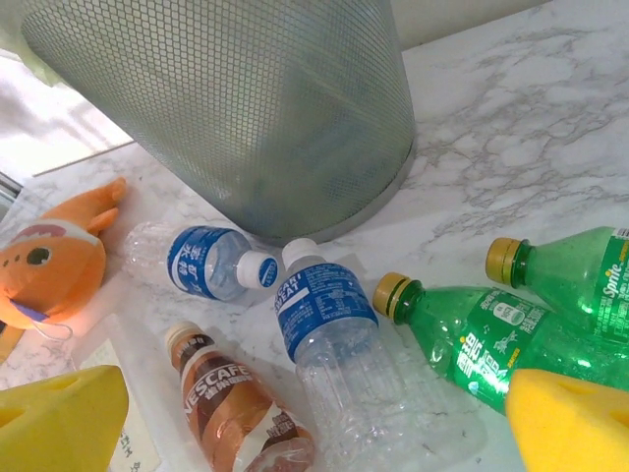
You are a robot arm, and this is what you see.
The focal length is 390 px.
Q1. If the orange plush toy were picked up and set down at the blue-labelled bottle located at (208,261), which way would it have moved across the image: left or right?
A1. right

Q2. To get to the green bottle located at (477,333), does the blue-labelled bottle located at (208,261) need to travel up or down in the frame?
A2. down

Q3. Is the blue-labelled bottle located at (208,261) narrow enough to fit between fingers that open to 2.7cm? Yes or no?
A3. no

Q4. Across the image, toward the blue-labelled bottle located at (208,261), which way does the green bottle located at (477,333) need to go? Left or right?
A4. left

Q5. Does moving the orange plush toy to where the green bottle located at (477,333) is mean moving it farther from the camera or closer to the camera?
A5. closer

